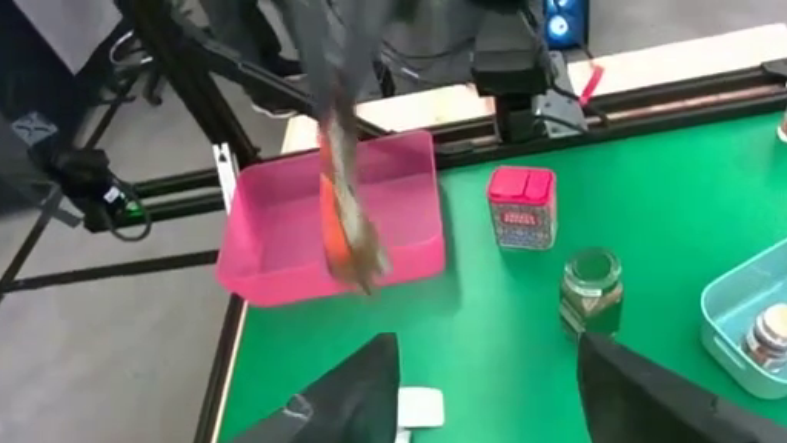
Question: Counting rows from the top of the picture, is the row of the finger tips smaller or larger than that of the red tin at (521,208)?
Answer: Larger.

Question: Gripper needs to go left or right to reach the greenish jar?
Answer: Right.

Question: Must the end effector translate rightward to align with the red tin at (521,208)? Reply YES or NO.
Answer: YES.

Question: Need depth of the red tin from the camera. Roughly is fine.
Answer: 20 inches.

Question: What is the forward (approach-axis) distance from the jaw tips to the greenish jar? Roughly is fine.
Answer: 11 inches.

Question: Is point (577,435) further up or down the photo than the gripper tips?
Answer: Down.

